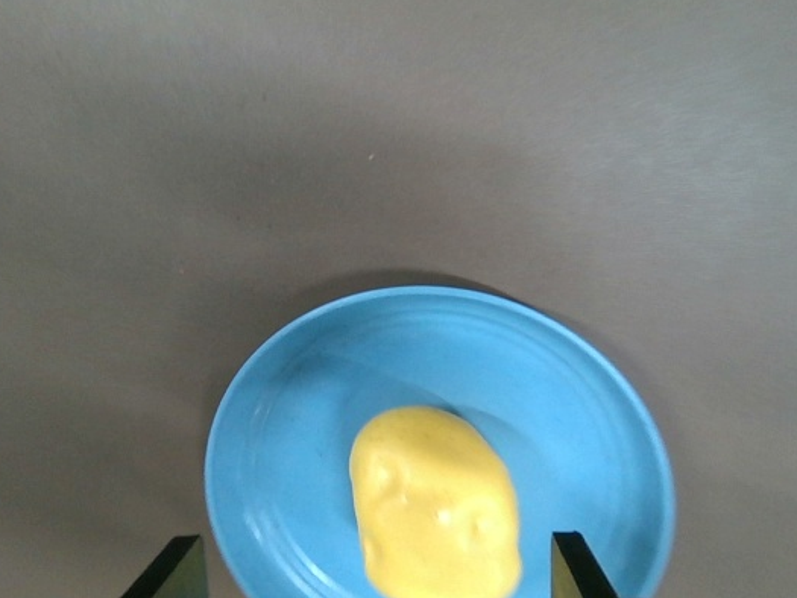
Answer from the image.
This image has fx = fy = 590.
Estimate how far the blue plate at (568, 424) sits to the left or right of the gripper tips. Give it in mm. A rough figure will do. Count left as positive. Answer: -74
Using the camera on the wrist, should the hand be nudged up or down to point right at the blue plate? Answer: up
would 60 mm of forward travel leave the gripper short of the blue plate Answer: yes
